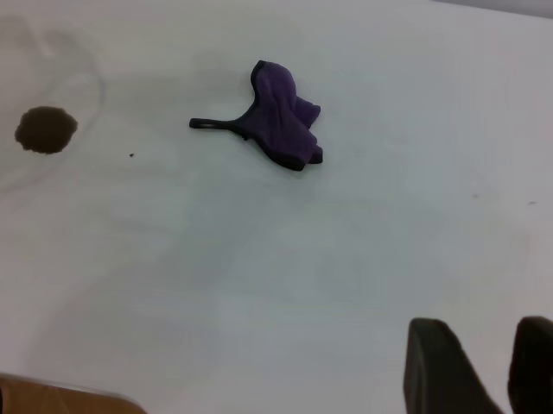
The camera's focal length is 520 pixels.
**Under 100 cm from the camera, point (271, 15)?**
yes

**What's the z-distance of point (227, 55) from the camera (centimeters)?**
66.0

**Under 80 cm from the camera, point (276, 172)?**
yes

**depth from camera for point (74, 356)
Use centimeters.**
46.2

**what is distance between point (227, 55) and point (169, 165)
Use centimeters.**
17.9

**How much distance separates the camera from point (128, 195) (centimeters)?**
54.9

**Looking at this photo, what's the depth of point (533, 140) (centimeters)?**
61.2

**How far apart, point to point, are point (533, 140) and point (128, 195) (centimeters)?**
46.0

